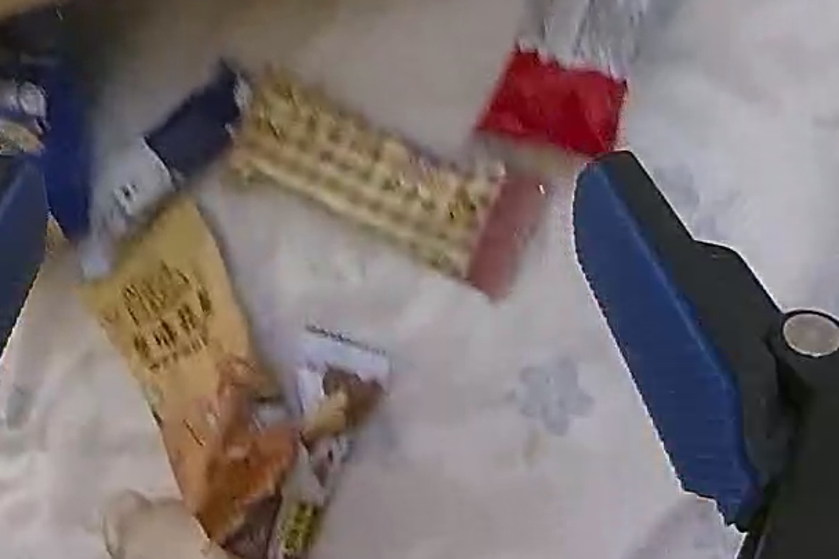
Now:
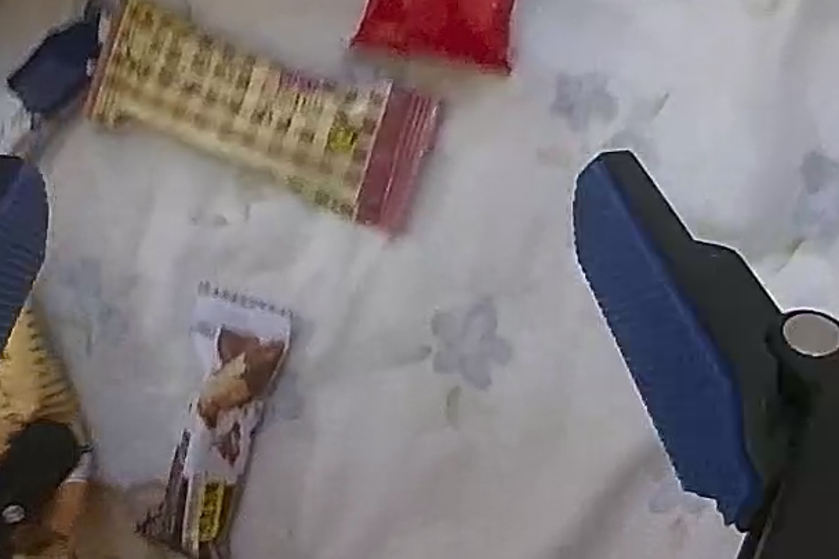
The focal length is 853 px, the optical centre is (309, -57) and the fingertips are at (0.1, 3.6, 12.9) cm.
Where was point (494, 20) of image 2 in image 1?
[606, 119]
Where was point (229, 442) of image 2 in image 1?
[323, 467]
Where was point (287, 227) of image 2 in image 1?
[399, 282]
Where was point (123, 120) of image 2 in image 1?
[256, 179]
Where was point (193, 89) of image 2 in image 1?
[328, 156]
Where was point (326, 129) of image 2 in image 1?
[447, 201]
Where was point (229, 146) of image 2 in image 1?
[357, 210]
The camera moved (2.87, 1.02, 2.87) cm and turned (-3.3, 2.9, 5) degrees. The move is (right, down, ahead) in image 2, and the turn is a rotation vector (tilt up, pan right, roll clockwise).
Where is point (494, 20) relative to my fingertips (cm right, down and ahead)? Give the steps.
Same point in image 1: (606, 119)
Lens distortion: too large to triangulate
Depth by eye ≈ 18.9 cm
Right of the camera = (x - centre x) × depth / focal length = (494 - 309) × 18.9 / 853 = 4.1 cm
Down from the camera = (y - centre y) × depth / focal length = (20 - (-57)) × 18.9 / 853 = 1.7 cm
From the fingertips = (right, down, depth) - fingertips = (4.1, 1.7, 18.9) - (0.1, 3.6, 12.9) = (4.0, -1.9, 6.0) cm
Between the fingers? no
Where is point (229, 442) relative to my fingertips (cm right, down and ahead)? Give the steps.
Same point in image 1: (323, 467)
Lens distortion: too large to triangulate
Depth by eye ≈ 20.7 cm
Right of the camera ≈ -2.2 cm
Down from the camera ≈ 13.9 cm
From the fingertips = (right, down, depth) - fingertips = (-2.2, 13.9, 20.7) - (0.1, 3.6, 12.9) = (-2.3, 10.3, 7.8) cm
Between the fingers? no
